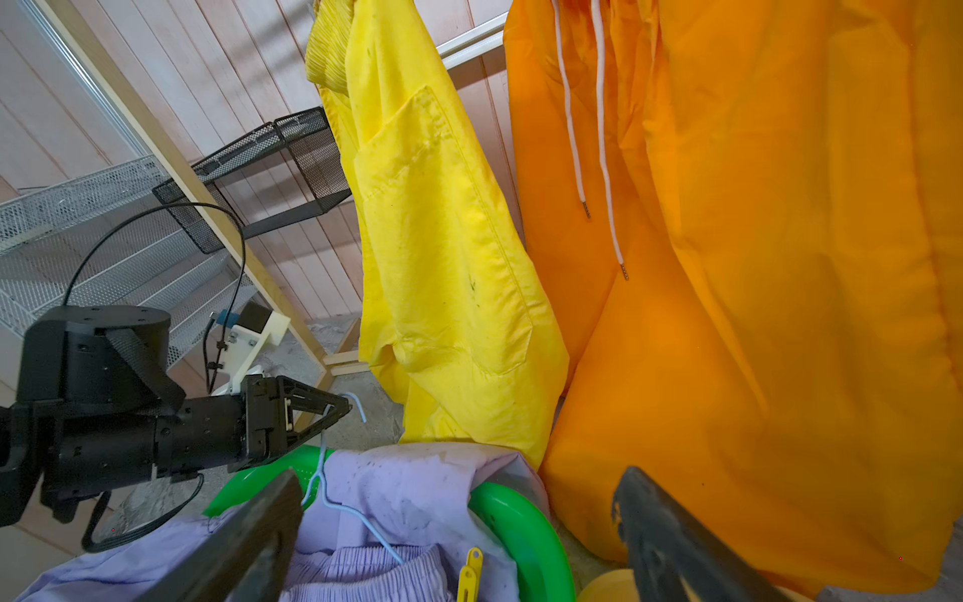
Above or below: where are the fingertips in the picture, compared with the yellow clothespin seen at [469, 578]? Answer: above
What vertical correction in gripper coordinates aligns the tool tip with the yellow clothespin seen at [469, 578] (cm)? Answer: down by 18.7 centimeters
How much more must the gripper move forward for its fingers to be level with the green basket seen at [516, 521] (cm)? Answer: about 9.4 centimeters
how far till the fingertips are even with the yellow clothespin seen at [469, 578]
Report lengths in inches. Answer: about 2.7 inches
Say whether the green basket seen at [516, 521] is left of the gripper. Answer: nope
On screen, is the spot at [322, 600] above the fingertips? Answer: nope
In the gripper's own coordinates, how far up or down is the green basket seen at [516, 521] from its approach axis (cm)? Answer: down by 16.6 centimeters
